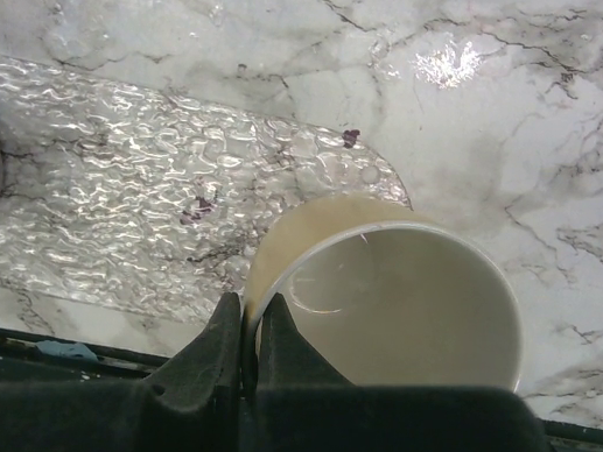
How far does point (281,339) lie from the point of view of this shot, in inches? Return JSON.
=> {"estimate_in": 4.0}
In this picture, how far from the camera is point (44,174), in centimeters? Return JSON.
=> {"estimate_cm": 22.1}
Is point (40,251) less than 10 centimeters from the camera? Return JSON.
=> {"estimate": false}
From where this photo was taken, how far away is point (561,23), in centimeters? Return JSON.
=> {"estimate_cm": 21.6}
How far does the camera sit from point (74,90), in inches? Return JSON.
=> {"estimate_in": 8.3}
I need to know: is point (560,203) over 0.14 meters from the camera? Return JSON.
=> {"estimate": true}
